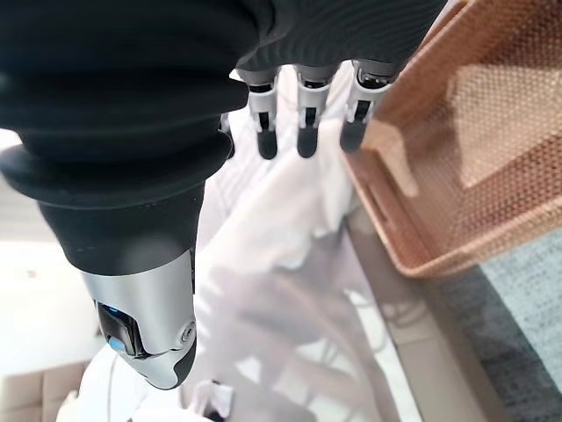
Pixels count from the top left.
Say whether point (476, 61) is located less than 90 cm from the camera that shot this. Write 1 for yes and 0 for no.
1
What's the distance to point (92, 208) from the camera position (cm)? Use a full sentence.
From where the picture was taken, point (92, 208) is about 4.9 cm away.
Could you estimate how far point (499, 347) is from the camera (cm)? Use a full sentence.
The distance from the camera to point (499, 347) is 48.2 cm.
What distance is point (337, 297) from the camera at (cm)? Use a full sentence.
From the lens, point (337, 297) is about 43.5 cm away.
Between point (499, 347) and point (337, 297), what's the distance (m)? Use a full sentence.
A straight line from point (499, 347) to point (337, 297) would be 0.312 m long.
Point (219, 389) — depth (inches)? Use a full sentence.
Point (219, 389) has a depth from the camera of 15.6 in.
